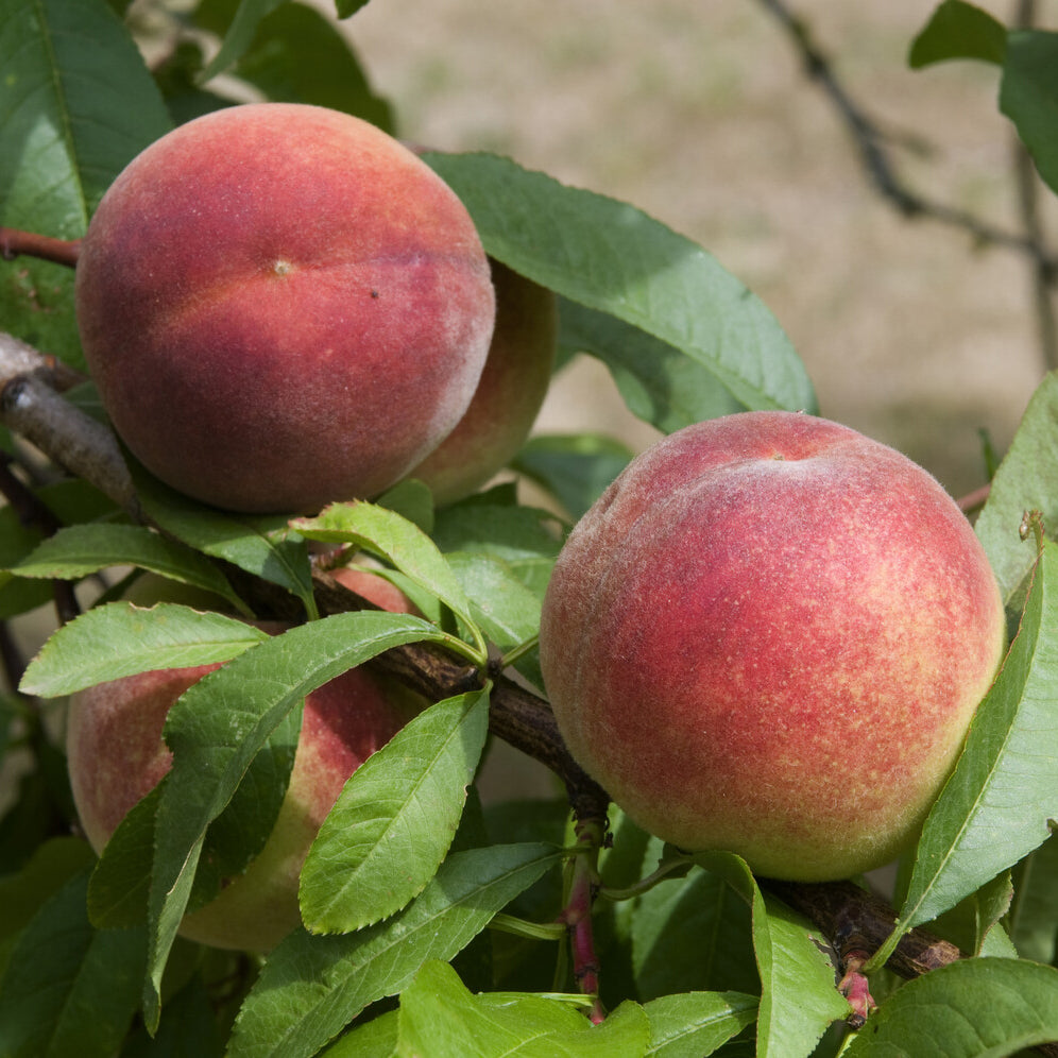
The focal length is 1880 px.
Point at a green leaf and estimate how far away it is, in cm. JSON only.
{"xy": [236, 741], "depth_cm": 30.2}
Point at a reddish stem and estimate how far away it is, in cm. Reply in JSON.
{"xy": [583, 915], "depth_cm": 31.4}
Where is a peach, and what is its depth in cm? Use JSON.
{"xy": [772, 644], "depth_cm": 28.3}
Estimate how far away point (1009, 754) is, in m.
0.289
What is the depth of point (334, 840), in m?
0.296
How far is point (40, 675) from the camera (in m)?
0.314
